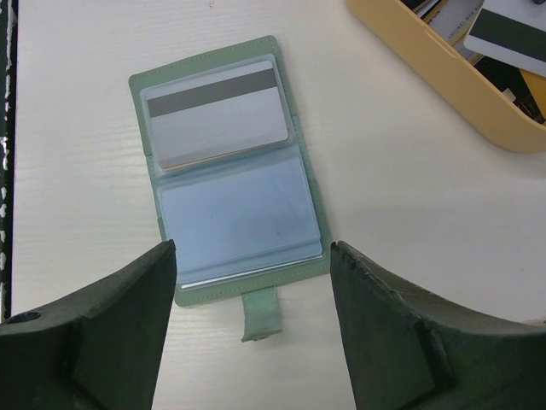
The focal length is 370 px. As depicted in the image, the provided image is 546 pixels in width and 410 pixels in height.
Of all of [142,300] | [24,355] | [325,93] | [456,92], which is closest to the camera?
[24,355]

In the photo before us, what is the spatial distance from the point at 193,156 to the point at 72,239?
0.321 feet

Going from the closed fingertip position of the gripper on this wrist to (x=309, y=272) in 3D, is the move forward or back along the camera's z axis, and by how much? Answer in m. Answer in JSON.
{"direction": "forward", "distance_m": 0.079}

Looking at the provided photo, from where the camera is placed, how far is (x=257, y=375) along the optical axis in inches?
8.82

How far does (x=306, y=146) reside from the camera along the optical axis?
24.2cm

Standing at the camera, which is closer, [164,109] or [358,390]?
[358,390]

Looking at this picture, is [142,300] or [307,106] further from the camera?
[307,106]

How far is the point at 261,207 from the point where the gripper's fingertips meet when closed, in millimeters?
82

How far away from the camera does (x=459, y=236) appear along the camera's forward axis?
0.232m

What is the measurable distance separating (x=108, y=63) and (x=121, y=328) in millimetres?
226

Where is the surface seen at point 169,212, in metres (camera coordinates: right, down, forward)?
(-0.066, 0.005, 0.231)

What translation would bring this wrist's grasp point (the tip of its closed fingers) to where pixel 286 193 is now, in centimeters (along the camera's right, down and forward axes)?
(1.7, -2.4, 8.1)

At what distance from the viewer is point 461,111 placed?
23.2cm

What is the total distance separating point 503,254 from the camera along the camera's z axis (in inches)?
9.06

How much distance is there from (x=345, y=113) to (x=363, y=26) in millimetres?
63

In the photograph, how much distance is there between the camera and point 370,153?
241 millimetres

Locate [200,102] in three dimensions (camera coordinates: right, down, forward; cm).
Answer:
(-4.8, -6.7, 23.9)

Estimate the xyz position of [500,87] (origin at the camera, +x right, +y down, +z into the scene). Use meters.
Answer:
(0.136, -0.070, 0.226)

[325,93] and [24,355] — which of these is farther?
[325,93]

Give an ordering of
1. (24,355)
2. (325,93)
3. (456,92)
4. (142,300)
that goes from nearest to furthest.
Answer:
(24,355)
(142,300)
(456,92)
(325,93)

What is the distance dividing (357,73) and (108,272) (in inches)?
8.28

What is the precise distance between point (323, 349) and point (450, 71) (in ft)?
0.585

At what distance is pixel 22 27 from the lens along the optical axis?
25.9cm

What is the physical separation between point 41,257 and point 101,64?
13.9cm

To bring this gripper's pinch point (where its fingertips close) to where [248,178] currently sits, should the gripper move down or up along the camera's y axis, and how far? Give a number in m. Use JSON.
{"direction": "up", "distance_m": 0.034}

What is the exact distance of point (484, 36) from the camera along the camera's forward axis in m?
0.217

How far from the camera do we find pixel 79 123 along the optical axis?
9.77 inches
